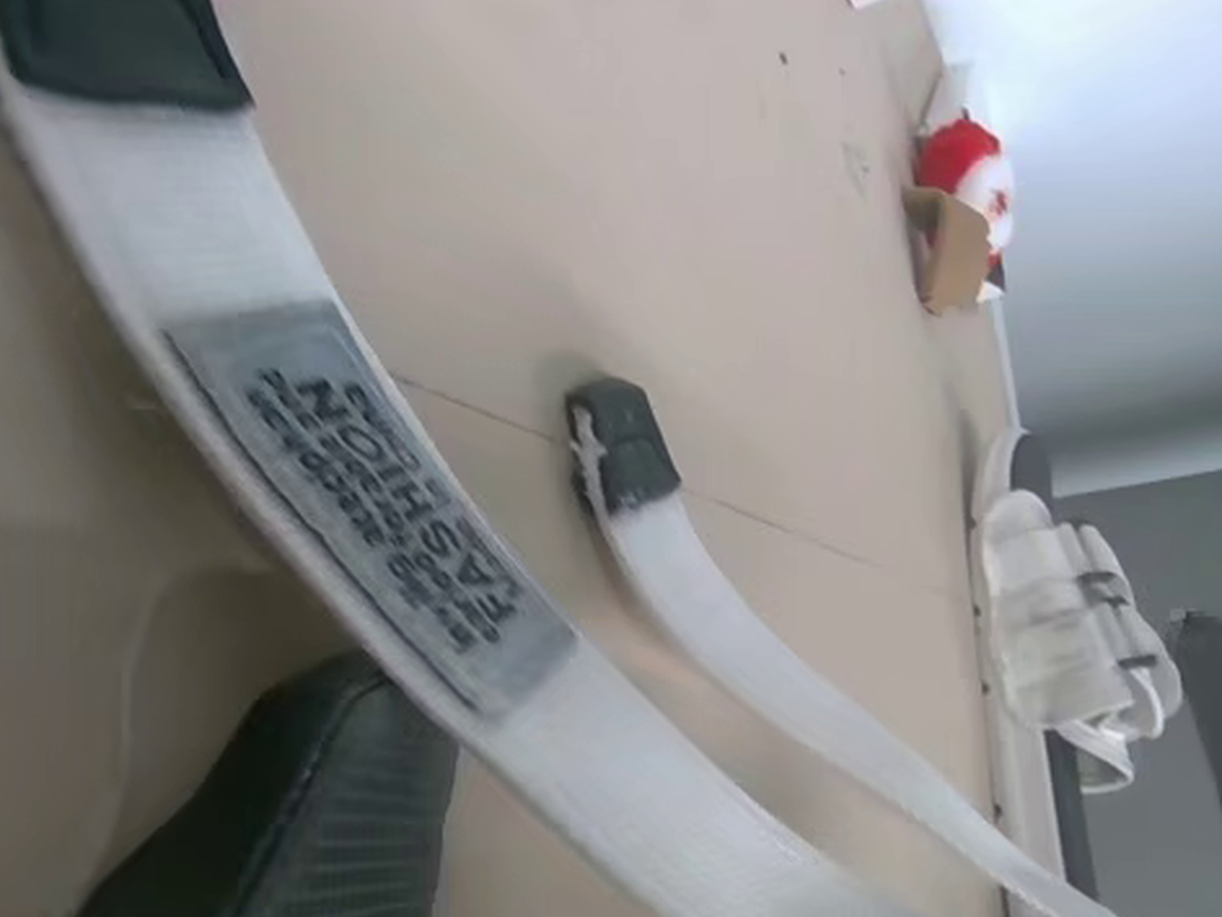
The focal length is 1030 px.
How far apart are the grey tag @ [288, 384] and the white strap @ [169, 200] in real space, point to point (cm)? Looks like 1.6 cm.
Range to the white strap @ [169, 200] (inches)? Roughly 3.0 in.
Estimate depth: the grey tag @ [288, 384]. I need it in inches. The camera is 3.0 in from the grey tag @ [288, 384].
